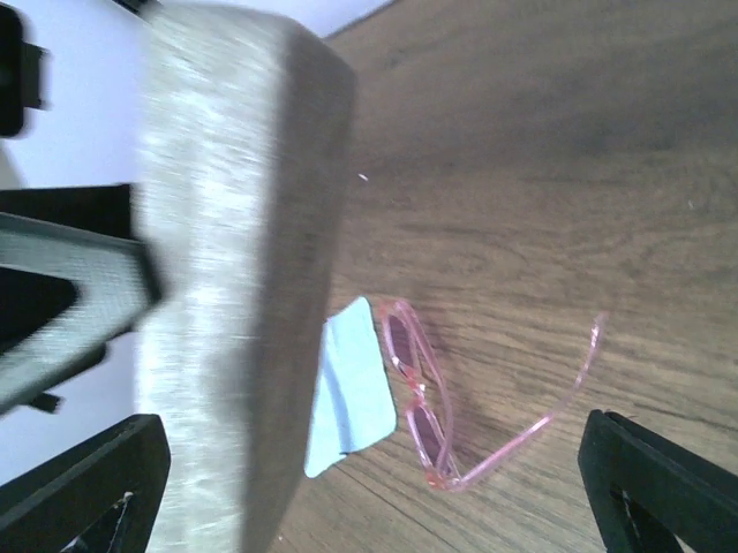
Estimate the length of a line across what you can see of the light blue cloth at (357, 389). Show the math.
Physical span ≈ 13.3 cm
Edges: (349, 452), (369, 305)
Span in the image = √((369 − 349)² + (452 − 305)²) = 148 px
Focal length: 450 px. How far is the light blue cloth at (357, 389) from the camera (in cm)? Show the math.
Distance = focal length × physical span ÷ span in the image = 450 × 13.3 ÷ 148 = 40.4 cm
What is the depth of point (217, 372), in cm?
10.8
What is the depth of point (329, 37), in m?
0.672
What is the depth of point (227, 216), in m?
0.097
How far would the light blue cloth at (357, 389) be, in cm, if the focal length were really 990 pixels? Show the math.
Distance = focal length × physical span ÷ span in the image = 990 × 13.3 ÷ 148 = 89.0 cm
